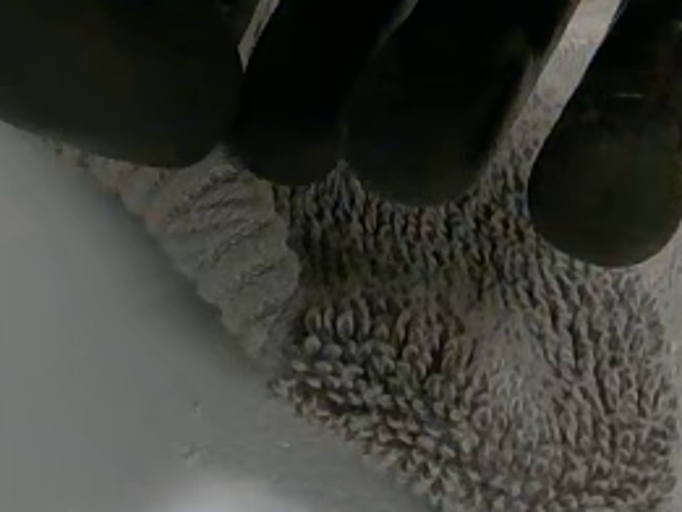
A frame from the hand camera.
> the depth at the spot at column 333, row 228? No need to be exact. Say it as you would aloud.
Fifteen centimetres
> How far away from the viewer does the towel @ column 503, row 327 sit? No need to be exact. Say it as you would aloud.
Fifteen centimetres
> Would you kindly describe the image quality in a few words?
Dim, soft and slightly blurry.
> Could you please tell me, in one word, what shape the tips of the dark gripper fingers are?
Rounded
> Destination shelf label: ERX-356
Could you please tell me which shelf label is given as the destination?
The destination shelf label is ERX-356.
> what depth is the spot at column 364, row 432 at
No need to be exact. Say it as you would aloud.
Fourteen centimetres
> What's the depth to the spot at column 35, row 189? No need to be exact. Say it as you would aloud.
Thirteen centimetres
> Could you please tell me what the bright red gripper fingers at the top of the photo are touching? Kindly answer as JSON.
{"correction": "The gripper fingers are black, not bright red.", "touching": "They appear to be over or against a looped, textured cloth."}
